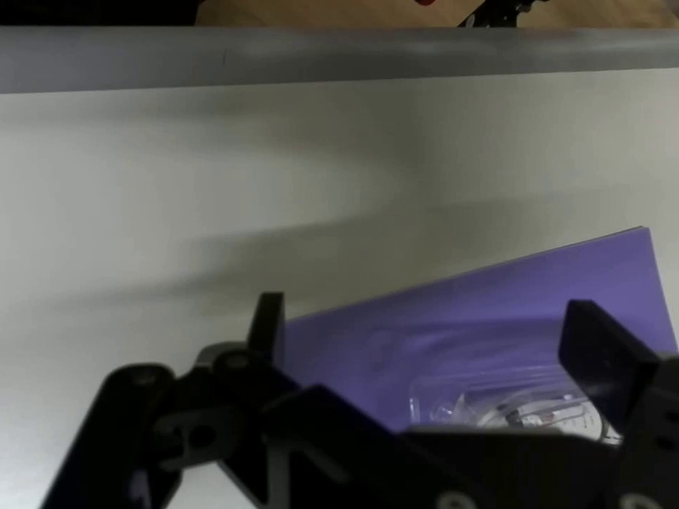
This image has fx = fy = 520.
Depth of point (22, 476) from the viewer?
197 millimetres.
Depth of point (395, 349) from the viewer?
263 millimetres.
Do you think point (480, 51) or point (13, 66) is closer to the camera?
Point (13, 66).
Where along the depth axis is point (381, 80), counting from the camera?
282 millimetres.
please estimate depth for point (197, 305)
229 millimetres.
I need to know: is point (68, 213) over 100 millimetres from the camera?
Yes.
